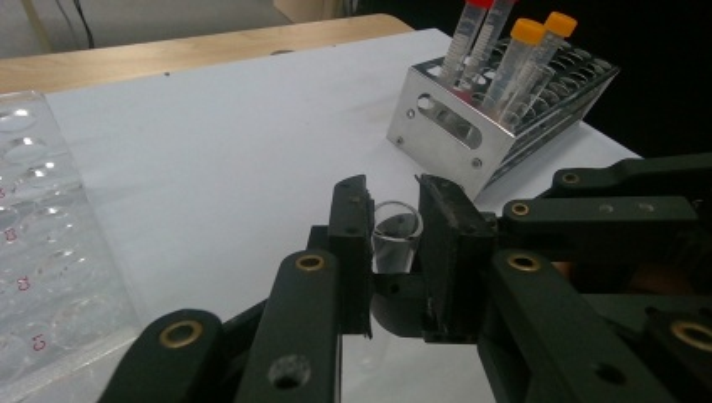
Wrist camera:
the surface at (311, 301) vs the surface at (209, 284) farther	The surface at (209, 284)
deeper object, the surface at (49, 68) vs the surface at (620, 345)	The surface at (49, 68)
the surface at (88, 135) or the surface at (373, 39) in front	The surface at (88, 135)
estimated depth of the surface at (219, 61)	41.2 cm
